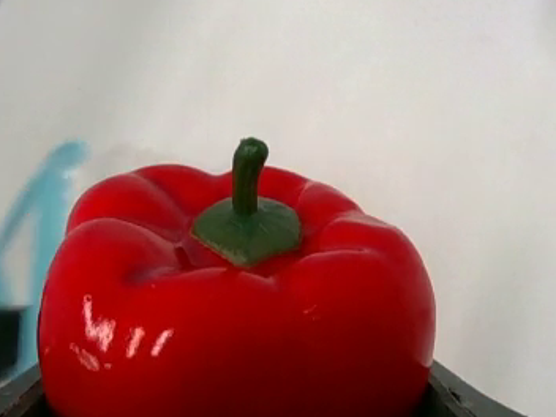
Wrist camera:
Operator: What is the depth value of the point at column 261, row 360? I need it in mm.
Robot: It's roughly 95 mm from the lens.
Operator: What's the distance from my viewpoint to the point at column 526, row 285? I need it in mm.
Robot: Close to 346 mm.
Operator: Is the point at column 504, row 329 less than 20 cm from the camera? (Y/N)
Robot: N
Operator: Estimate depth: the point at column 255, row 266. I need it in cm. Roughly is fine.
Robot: The point at column 255, row 266 sits about 11 cm away.
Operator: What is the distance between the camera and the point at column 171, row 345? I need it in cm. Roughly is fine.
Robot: Estimated at 9 cm.
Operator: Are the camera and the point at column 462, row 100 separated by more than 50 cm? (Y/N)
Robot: N
